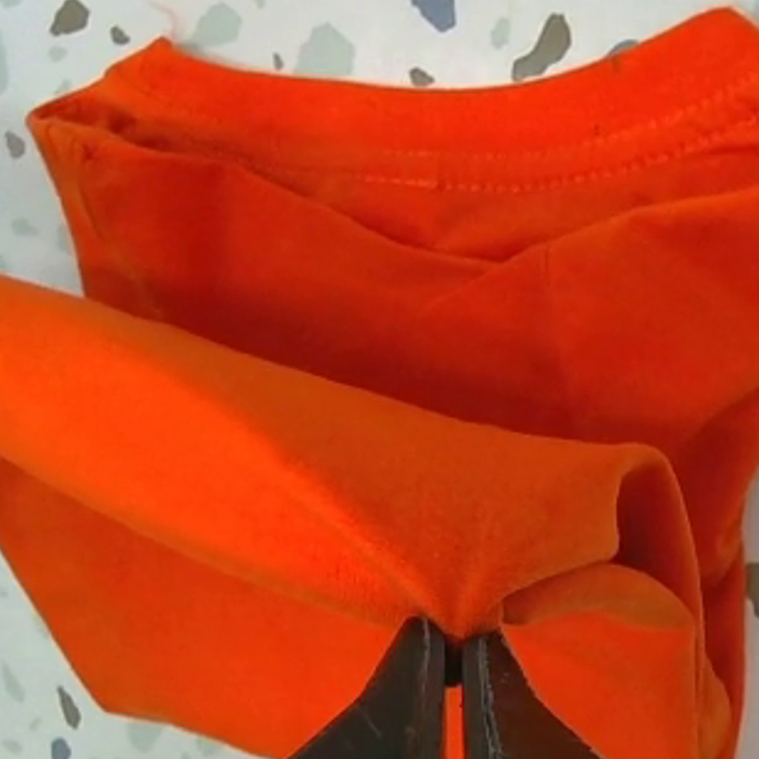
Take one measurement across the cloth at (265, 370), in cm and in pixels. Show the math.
Actual size ~ 21.6 cm
Opposite edges: (208, 732), (311, 81)
Size in pixels = sqrt((311 - 208)**2 + (732 - 81)**2) = 659 px
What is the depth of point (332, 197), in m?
0.28
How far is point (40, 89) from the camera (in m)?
0.34
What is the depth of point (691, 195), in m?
0.23
